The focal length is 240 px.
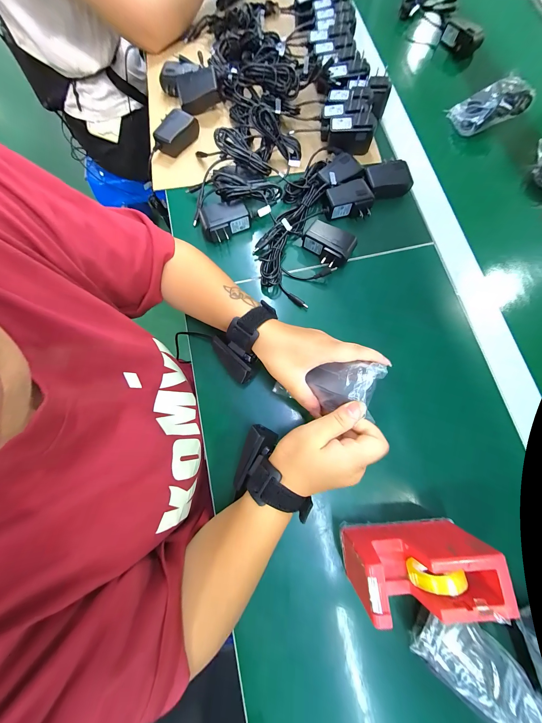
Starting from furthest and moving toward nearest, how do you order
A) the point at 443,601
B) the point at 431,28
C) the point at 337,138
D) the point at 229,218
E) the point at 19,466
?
the point at 431,28 → the point at 337,138 → the point at 229,218 → the point at 443,601 → the point at 19,466

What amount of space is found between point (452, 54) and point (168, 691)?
104.3 centimetres

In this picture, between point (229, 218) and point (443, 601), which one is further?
point (229, 218)

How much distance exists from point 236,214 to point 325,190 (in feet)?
0.475

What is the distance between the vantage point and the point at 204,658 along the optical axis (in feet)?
0.689

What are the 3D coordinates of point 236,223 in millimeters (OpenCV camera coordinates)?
(-52, -209, 367)

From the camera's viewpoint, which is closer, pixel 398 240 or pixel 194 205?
pixel 398 240

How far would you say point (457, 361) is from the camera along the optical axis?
0.347 meters

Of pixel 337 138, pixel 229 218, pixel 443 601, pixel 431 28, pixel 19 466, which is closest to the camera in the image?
pixel 19 466

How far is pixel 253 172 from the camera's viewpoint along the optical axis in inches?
14.86

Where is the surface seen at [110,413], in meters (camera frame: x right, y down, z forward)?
(-0.138, 0.045, 0.208)

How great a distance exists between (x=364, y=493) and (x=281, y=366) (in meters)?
0.199

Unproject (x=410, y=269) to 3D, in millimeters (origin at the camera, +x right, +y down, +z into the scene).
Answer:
(215, -142, 375)

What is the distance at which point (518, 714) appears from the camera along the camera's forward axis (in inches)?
8.64

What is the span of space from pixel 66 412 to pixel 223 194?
1.186ft

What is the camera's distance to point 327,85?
41.1 centimetres

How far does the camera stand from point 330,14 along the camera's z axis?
0.441 metres

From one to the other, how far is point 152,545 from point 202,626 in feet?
0.270

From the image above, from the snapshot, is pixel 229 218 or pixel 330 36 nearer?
pixel 229 218

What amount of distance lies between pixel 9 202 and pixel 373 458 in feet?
1.066

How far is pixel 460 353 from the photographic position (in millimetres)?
346

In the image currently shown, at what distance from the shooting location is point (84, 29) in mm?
474

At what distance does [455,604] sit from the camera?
21.2 centimetres
